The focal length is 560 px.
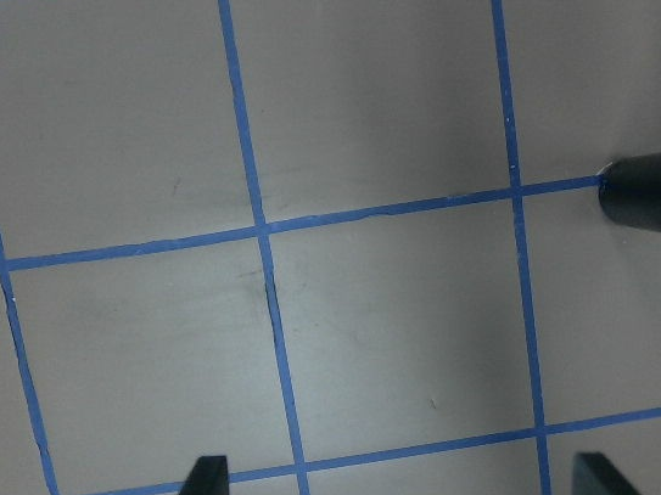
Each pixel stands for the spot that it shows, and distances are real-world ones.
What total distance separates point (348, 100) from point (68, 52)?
0.252m

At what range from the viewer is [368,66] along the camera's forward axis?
51.4cm

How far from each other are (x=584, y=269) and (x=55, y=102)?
0.515m

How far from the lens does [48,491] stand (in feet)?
1.830

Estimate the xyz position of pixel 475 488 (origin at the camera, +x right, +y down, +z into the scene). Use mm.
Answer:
(146, 243, 555)

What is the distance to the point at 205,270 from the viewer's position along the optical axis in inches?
21.03

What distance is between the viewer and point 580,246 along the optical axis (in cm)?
53.0

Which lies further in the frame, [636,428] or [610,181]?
[636,428]

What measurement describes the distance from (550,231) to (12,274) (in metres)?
0.507

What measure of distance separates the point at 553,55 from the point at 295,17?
0.778ft

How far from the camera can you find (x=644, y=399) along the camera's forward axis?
1.786 ft

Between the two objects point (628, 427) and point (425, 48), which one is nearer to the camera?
point (425, 48)

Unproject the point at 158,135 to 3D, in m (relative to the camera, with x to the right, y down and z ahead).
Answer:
(-0.156, -0.102, 0.521)

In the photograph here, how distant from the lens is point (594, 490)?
0.127 metres

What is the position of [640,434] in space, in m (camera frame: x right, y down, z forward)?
(0.312, 0.189, 0.548)

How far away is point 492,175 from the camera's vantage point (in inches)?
20.62

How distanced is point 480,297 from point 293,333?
0.182 meters

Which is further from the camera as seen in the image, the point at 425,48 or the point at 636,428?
the point at 636,428

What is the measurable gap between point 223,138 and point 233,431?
0.281 meters

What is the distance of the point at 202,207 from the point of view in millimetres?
528

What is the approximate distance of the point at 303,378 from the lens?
1.786 feet
